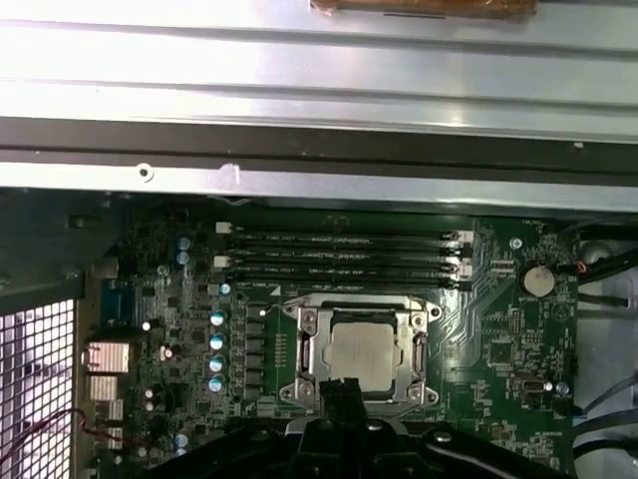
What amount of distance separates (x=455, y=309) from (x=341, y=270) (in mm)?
79

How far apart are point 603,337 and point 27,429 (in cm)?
34.7

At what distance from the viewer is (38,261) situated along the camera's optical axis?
15.3 centimetres

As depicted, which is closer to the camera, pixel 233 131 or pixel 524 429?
pixel 233 131

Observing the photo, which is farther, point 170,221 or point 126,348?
point 170,221

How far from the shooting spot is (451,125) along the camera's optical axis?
283 millimetres

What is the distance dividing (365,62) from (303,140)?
0.21 metres

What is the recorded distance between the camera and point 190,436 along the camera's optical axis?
0.826 feet

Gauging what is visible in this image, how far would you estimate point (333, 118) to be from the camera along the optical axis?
280 millimetres

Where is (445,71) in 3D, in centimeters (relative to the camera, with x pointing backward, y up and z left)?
(-28.0, 12.3, -9.1)

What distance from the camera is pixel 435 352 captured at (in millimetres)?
257

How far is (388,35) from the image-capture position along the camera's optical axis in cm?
27.8

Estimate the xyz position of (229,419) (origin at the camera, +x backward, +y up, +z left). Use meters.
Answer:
(-0.253, -0.113, 0.056)

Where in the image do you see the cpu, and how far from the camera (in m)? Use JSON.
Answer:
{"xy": [367, 351], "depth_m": 0.247}

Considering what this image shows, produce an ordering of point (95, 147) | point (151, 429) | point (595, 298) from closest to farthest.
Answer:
point (95, 147) < point (151, 429) < point (595, 298)

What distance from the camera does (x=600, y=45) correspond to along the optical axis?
11.07 inches

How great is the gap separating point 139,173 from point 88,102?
0.717 ft

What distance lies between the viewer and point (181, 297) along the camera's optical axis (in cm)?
25.3
